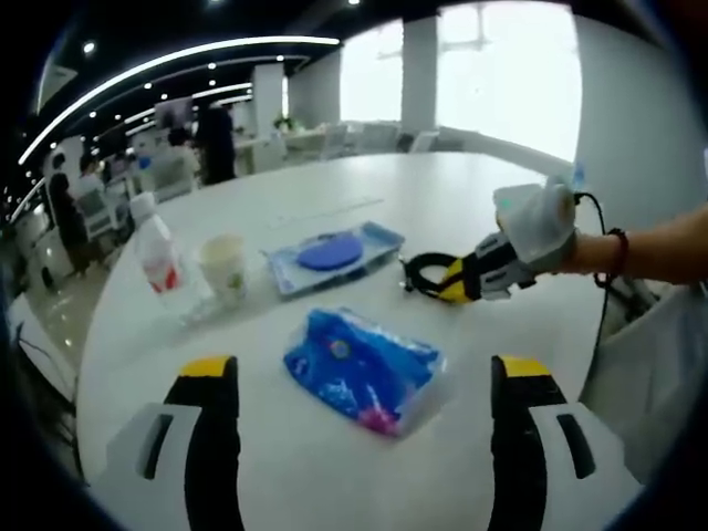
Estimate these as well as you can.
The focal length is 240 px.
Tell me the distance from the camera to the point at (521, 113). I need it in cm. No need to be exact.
158
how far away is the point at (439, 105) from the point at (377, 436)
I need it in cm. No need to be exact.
312
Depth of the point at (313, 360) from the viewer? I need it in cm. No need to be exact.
20
